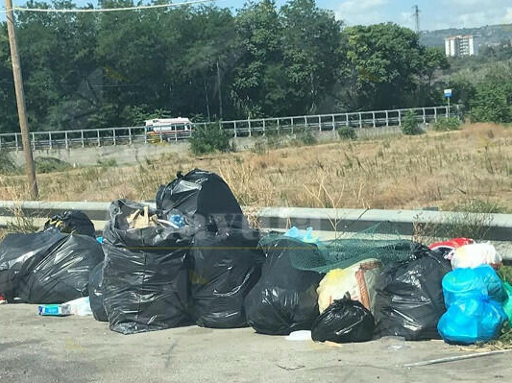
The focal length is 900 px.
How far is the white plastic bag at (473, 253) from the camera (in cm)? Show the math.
Edge pixels: (450, 258), (502, 258)
True size ≈ 35.8 cm
Size in the image = 502 - 450 = 52 px
Distance from the camera = focal length × true size / size in the image = 900 × 35.8 / 52 = 619.6 cm
